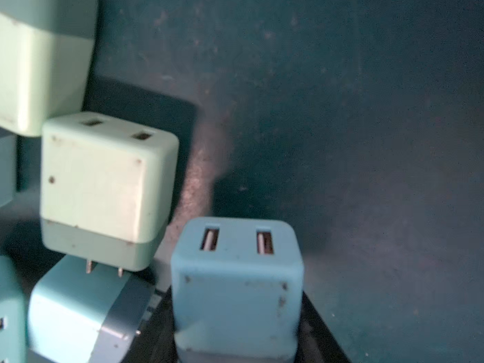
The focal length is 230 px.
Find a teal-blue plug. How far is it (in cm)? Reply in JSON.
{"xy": [237, 288], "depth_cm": 6.8}
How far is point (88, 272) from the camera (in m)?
0.103
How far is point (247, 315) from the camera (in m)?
0.070
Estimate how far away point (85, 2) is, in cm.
7.5
